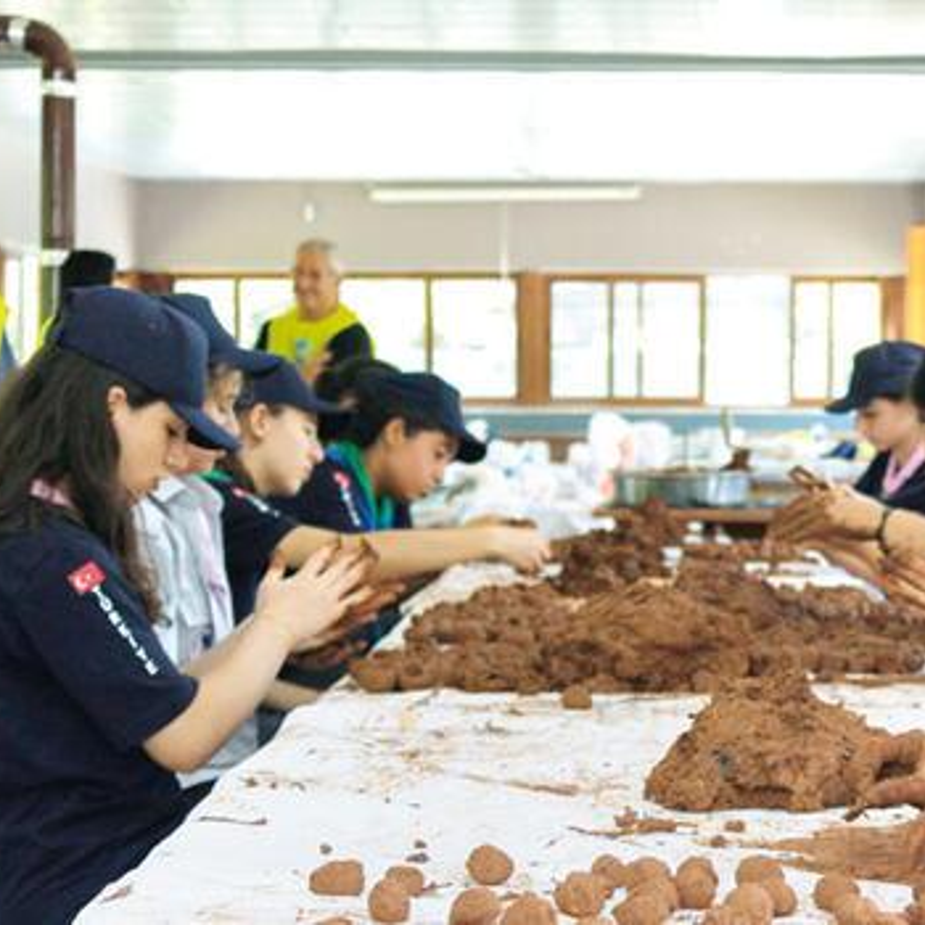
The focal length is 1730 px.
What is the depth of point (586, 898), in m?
1.527
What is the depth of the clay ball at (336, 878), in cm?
159.7
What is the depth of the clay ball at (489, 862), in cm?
163.8
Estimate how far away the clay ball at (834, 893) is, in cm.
154.3
